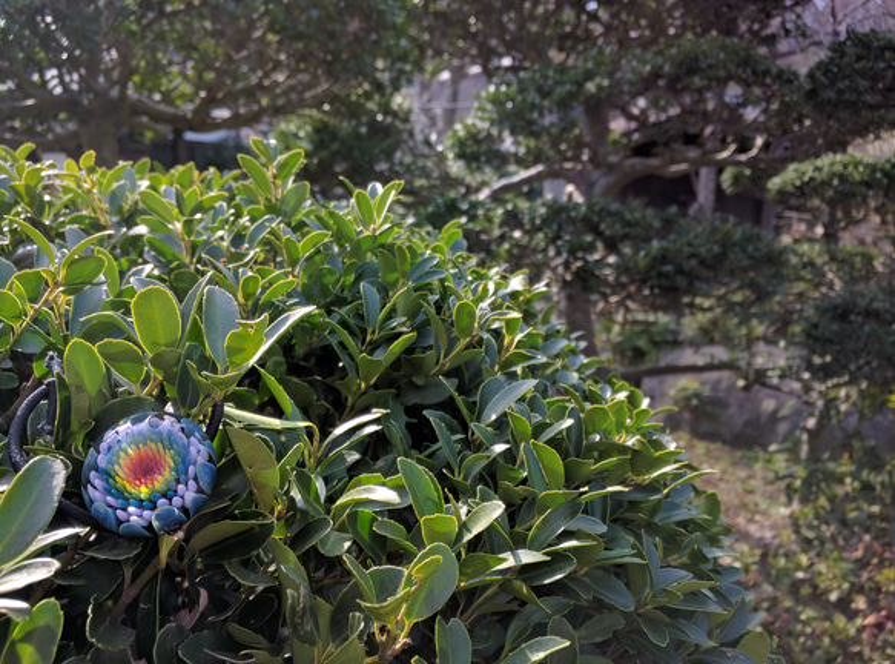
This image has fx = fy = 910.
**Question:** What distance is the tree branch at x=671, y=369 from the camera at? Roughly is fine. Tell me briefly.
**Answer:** That's 3.5 m.

